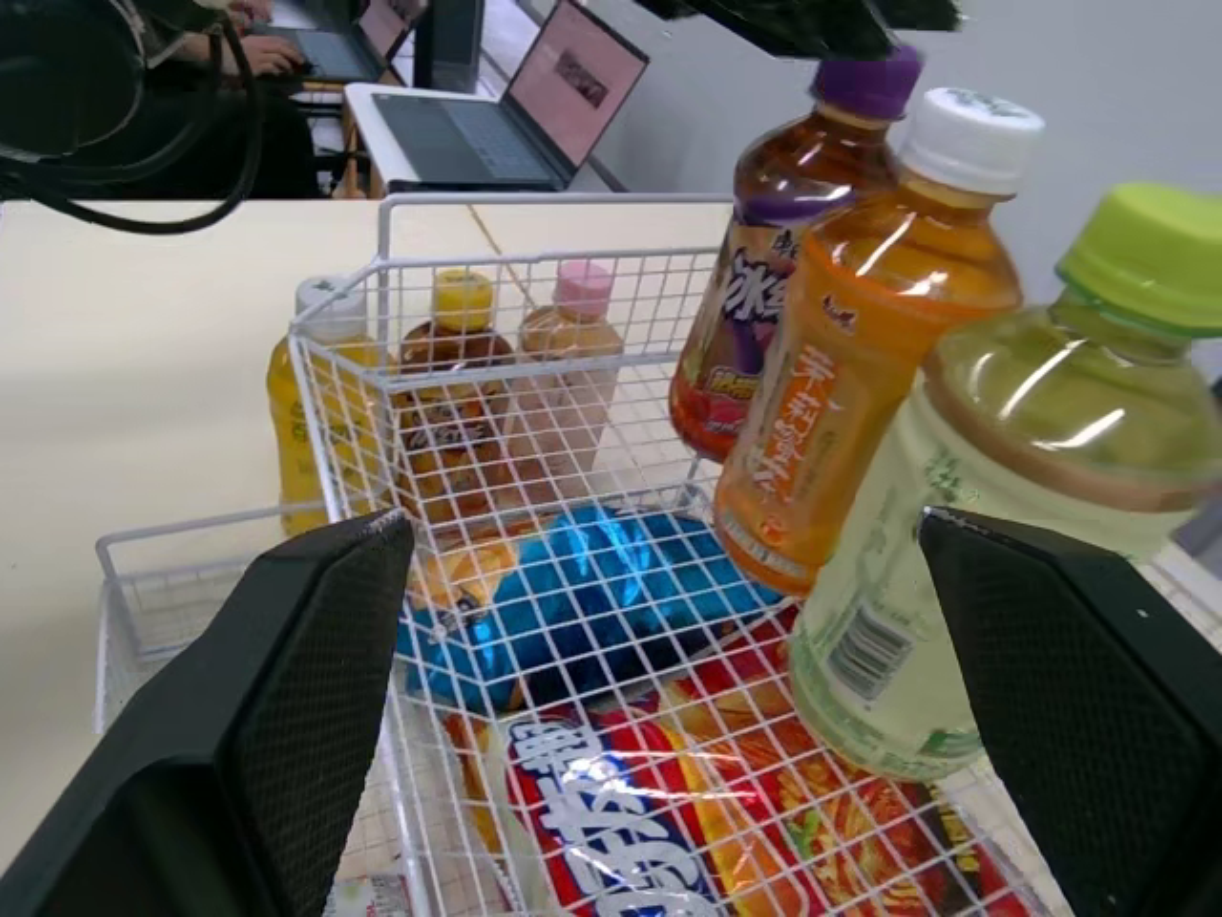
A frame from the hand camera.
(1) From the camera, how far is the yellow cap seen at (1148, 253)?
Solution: It's 13.0 cm away.
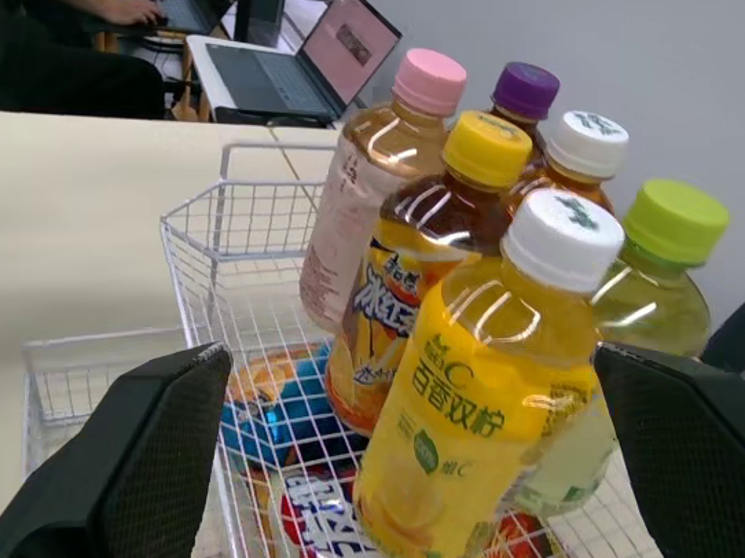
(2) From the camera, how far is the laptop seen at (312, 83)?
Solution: It's 126.2 cm away.
